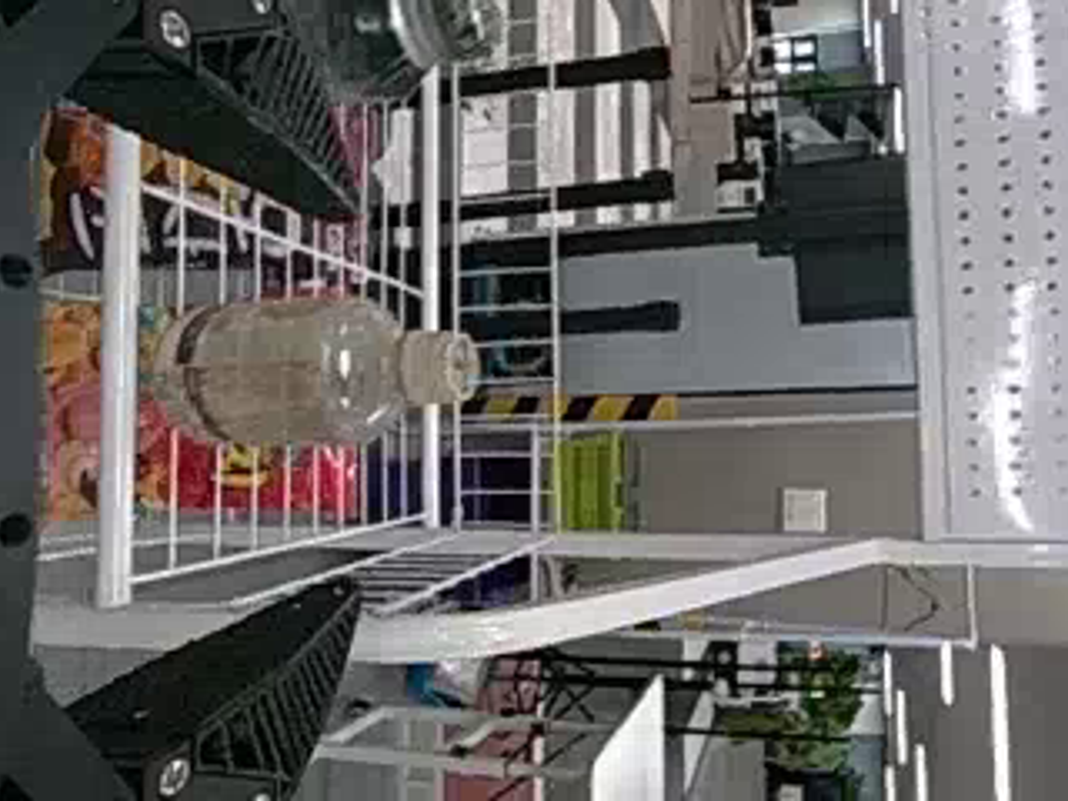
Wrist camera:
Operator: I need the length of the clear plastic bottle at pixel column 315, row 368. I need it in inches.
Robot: About 5.2 inches.
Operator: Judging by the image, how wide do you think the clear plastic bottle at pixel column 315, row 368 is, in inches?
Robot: About 2.3 inches.
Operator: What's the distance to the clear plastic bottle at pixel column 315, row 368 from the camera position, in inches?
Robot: About 11.0 inches.
